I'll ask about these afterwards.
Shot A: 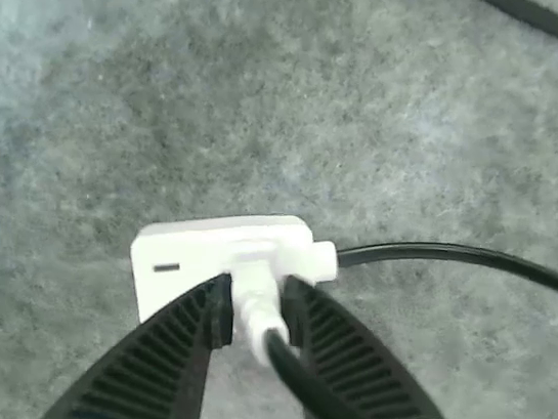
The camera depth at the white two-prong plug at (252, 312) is 113 millimetres.
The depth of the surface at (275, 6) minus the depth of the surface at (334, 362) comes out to 21 millimetres.
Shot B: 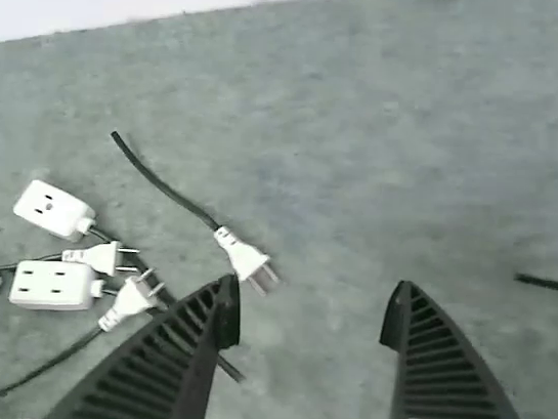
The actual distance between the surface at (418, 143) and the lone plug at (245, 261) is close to 143 millimetres.
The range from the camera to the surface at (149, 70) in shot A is 120 millimetres.
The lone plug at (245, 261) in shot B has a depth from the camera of 303 millimetres.
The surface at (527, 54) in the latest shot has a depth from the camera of 337 millimetres.
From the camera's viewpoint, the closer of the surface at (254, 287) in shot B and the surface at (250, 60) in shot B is the surface at (254, 287) in shot B.
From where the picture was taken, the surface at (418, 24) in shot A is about 121 millimetres away.
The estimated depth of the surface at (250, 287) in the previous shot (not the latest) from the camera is 121 millimetres.
